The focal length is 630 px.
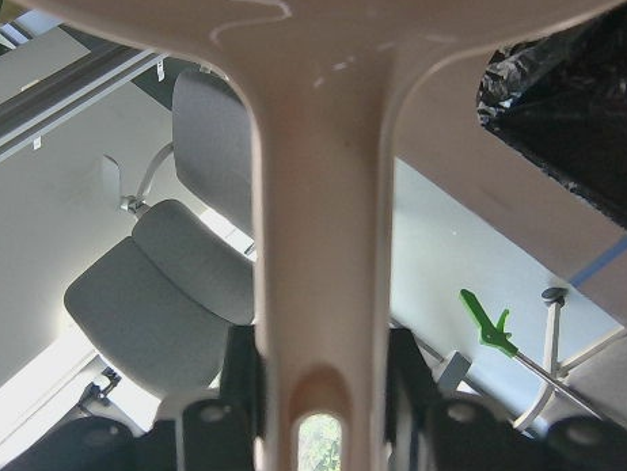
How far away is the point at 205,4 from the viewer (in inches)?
5.68

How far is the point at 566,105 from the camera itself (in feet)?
1.511

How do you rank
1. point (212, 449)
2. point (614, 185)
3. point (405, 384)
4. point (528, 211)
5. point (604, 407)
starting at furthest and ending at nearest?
point (604, 407)
point (528, 211)
point (614, 185)
point (405, 384)
point (212, 449)

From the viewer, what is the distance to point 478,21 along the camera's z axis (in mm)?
141

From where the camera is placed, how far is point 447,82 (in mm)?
590

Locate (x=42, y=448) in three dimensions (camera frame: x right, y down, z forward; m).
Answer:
(-0.042, 0.033, 0.096)

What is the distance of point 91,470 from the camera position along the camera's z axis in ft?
0.311

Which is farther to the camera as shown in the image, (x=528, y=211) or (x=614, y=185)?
(x=528, y=211)

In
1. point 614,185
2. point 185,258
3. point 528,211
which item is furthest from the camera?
point 185,258

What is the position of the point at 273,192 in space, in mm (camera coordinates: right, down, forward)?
(-9, -9, 133)

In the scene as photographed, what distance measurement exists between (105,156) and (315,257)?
187.5 centimetres

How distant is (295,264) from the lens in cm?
13.4

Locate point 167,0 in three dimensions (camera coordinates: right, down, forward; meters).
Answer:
(-0.034, -0.055, 0.143)

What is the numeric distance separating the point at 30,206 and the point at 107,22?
7.722ft

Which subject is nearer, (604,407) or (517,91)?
(517,91)

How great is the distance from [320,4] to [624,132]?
0.371 metres

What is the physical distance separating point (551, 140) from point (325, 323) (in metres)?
0.374

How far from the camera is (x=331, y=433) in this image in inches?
5.57

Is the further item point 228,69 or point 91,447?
point 228,69

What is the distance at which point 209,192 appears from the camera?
74.16 inches

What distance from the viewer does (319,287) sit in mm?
135

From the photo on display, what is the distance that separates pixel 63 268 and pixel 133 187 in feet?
1.385

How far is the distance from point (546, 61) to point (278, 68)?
1.156 feet
